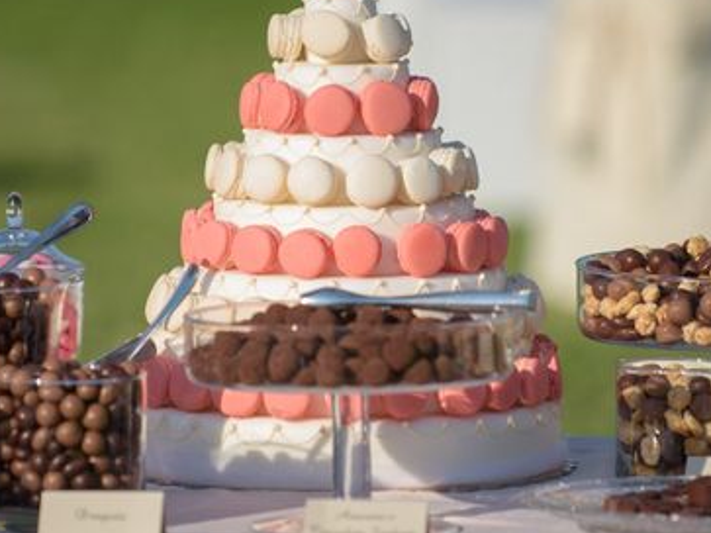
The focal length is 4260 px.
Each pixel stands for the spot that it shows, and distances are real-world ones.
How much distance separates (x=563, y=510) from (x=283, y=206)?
65 centimetres

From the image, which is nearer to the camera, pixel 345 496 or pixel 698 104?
pixel 345 496

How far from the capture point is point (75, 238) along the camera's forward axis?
17.8 metres

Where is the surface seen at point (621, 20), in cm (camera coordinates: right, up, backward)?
(86, 79, -1376)

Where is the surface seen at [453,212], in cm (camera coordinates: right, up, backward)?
(12, 6, -507)

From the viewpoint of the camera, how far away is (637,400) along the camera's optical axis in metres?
4.95

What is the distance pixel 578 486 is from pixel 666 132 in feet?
29.3

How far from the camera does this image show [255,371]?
432 centimetres

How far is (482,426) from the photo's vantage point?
499 cm

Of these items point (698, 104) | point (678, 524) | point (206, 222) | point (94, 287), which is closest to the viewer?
point (678, 524)

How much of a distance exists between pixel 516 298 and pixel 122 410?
0.44 meters

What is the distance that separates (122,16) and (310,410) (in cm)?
2437

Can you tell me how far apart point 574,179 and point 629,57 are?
0.53 metres

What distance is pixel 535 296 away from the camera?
5003 mm

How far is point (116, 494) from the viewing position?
4.37 metres

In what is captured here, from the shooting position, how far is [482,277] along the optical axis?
5.03 meters

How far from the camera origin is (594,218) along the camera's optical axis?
13.9m

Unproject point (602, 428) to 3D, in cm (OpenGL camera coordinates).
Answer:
(72, -47, -1245)

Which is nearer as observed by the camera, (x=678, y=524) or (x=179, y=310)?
(x=678, y=524)

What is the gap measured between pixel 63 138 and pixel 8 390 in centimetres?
1826

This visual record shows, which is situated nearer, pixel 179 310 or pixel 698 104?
pixel 179 310

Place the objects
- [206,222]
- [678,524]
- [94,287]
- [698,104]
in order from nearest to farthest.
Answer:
[678,524]
[206,222]
[698,104]
[94,287]

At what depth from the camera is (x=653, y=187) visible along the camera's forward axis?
13530 millimetres
